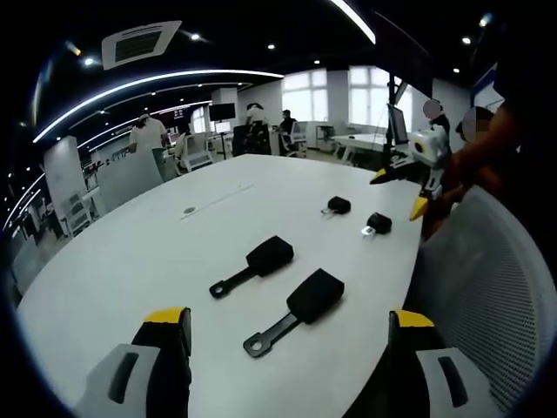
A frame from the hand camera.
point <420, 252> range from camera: 30.9cm
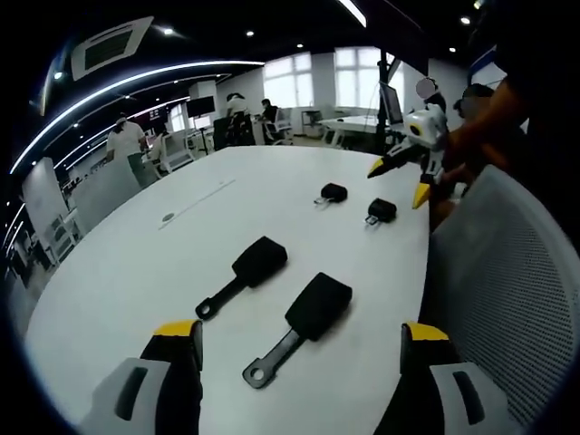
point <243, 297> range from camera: 24.2cm
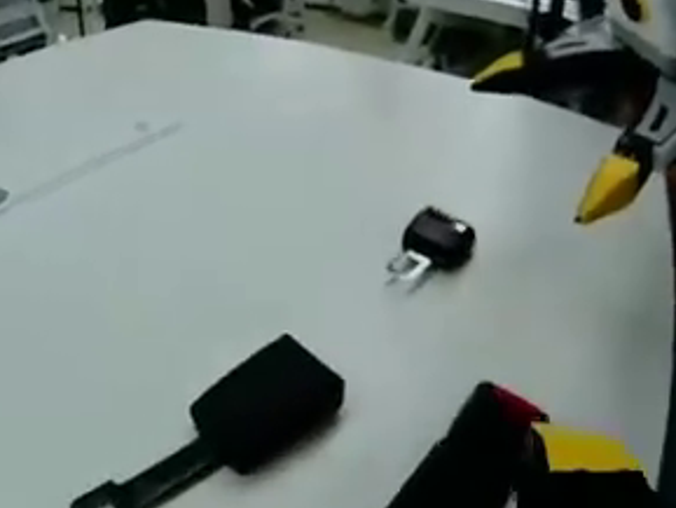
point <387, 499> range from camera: 23.8cm
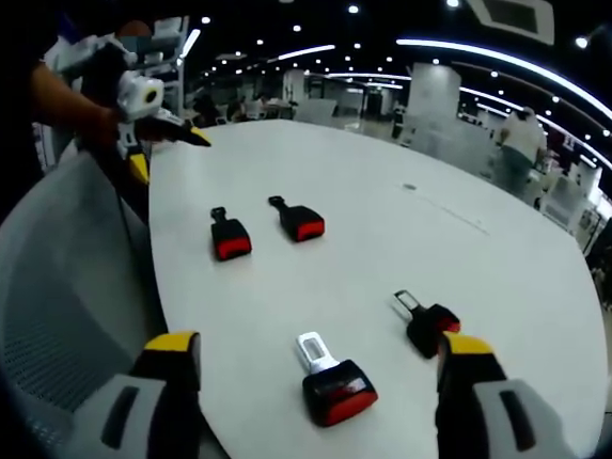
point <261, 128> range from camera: 133.5cm
